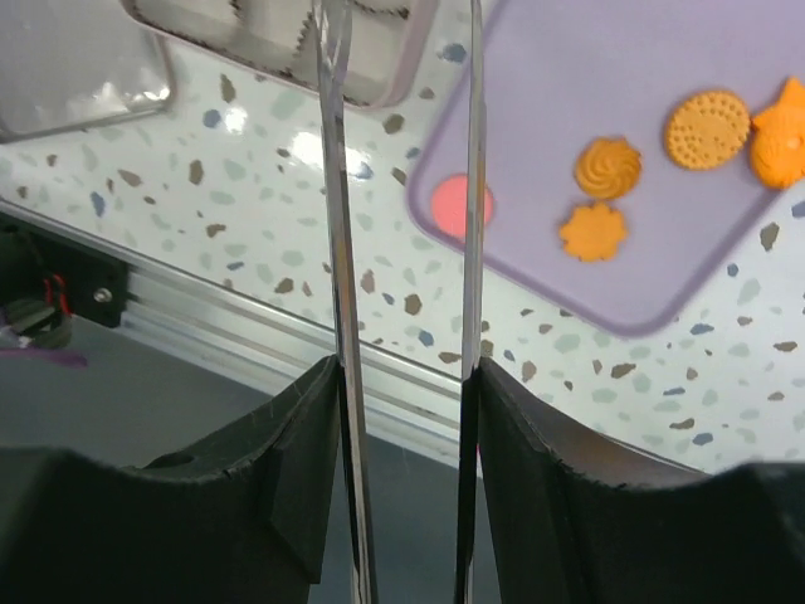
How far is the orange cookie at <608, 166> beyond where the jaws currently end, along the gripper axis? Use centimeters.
Roughly 19.8 cm ahead of the tips.

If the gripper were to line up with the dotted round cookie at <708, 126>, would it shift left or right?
It's right for the dotted round cookie at <708, 126>.

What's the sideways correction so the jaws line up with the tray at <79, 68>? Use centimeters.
My estimate is 25.3 cm to the left.

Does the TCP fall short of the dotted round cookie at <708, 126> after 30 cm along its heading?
no

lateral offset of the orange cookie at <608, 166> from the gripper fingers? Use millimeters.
That's 130 mm to the right.

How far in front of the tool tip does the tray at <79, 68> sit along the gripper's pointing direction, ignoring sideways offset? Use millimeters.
About 297 mm, forward only.

